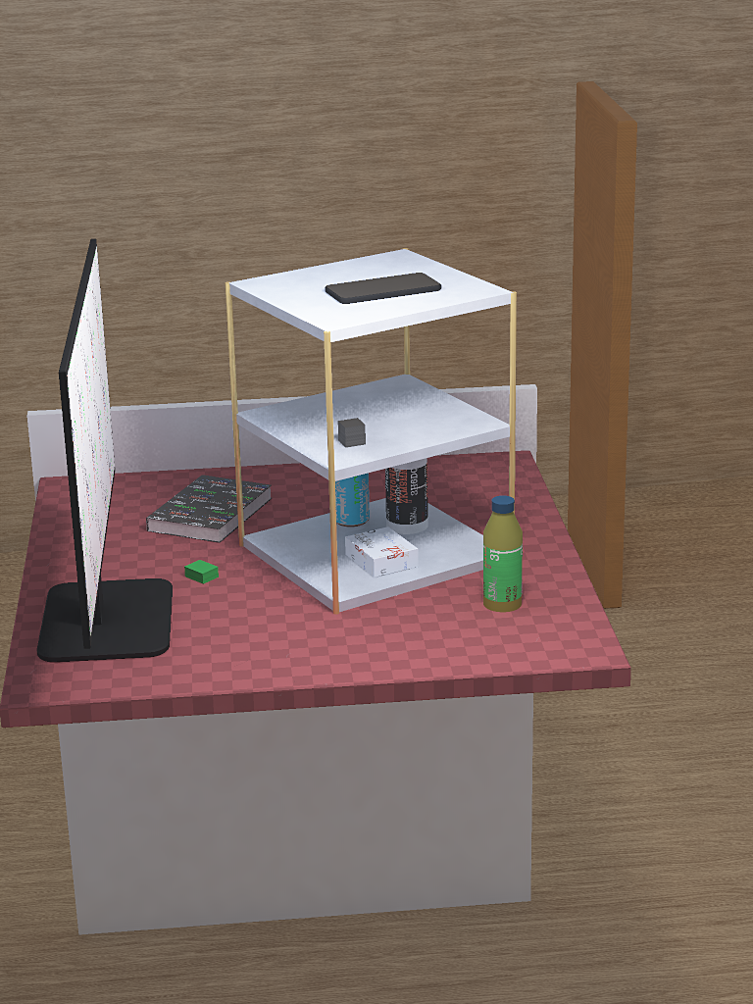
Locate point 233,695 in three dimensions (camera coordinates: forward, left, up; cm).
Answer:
(235.0, 17.6, -23.9)

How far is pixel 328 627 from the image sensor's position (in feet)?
8.220

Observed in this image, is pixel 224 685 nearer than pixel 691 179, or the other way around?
pixel 224 685

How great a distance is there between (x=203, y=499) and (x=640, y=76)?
232.8 centimetres

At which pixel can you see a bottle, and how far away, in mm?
(502,557), 2503 mm

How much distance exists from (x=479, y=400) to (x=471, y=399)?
0.014 m

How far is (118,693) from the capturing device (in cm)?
235.1

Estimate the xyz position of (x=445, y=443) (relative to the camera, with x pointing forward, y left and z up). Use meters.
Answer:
(2.548, -0.093, 0.078)

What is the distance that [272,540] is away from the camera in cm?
272.8

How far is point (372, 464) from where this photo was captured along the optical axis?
98.17 inches

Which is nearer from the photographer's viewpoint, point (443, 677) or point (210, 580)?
point (443, 677)

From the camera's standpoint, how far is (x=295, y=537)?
8.976 feet

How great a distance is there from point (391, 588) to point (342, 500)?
0.218 meters

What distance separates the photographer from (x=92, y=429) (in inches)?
94.52

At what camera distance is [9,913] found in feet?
11.195

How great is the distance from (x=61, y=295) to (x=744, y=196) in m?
1.760

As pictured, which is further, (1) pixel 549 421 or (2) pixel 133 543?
(1) pixel 549 421

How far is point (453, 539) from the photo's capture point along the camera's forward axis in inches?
107.00
